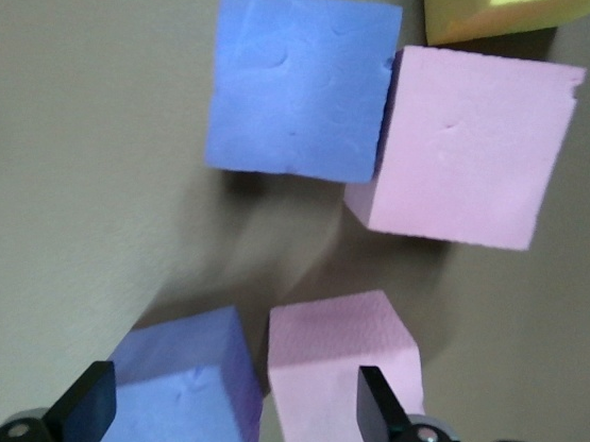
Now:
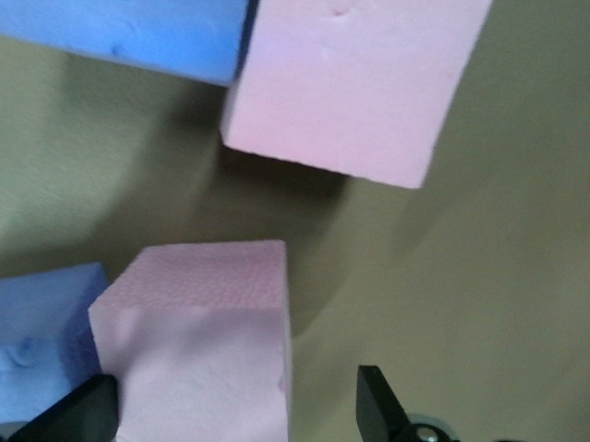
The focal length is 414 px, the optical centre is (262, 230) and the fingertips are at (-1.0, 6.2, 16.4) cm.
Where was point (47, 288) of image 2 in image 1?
[200, 328]
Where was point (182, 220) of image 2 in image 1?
[312, 278]
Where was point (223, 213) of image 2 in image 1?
[347, 270]
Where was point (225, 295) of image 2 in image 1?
[367, 345]
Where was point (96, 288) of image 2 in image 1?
[236, 326]
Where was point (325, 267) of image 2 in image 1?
[437, 313]
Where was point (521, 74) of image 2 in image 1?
out of view
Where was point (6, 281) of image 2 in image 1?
[166, 325]
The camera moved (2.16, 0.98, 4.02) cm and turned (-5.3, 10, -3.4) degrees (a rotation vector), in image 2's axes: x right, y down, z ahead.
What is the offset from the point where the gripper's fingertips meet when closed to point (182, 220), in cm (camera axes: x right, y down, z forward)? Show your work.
Match in image 1: (312, 278)
Lens distortion: small
Corrected for the turn = (312, 278) rotated by (5.3, -10, 3.4) degrees = (238, 240)
Parallax in x = 238 - 182 = 56 px
Pixels from centre = 238 - 262 = -24 px
Depth = (focal length * move right - pixels from centre * move ahead) / parallax = (414 * 2.16 - (-24) * 4.02) / 56 = (894.24 - (-96.48)) / 56 = 990.72 / 56 = 17.7 cm
Right of the camera = (x - centre x) * depth / focal length = (182 - 262) * 17.7 / 414 = -3.4 cm
Down from the camera = (y - centre y) * depth / focal length = (220 - 230) * 17.7 / 414 = -0.4 cm
From the fingertips = (right, down, depth) - fingertips = (-3.4, -0.4, 17.7) - (-1.0, 6.2, 16.4) = (-2.4, -6.6, 1.3) cm
Between the fingers? no
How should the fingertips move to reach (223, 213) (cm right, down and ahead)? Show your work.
Match in image 1: (347, 270)
Lens distortion: small
Corrected for the turn = (347, 270) rotated by (5.3, -10, 3.4) degrees = (272, 234)
Parallax in x = 272 - 223 = 49 px
Pixels from centre = 272 - 262 = 10 px
Depth = (focal length * move right - pixels from centre * move ahead) / parallax = (414 * 2.16 - 10 * 4.02) / 49 = (894.24 - 40.2) / 49 = 854.04 / 49 = 17.4 cm
Right of the camera = (x - centre x) * depth / focal length = (223 - 262) * 17.4 / 414 = -1.6 cm
Down from the camera = (y - centre y) * depth / focal length = (213 - 230) * 17.4 / 414 = -0.7 cm
From the fingertips = (right, down, depth) - fingertips = (-1.6, -0.7, 17.4) - (-1.0, 6.2, 16.4) = (-0.6, -6.9, 1.0) cm
Between the fingers? no
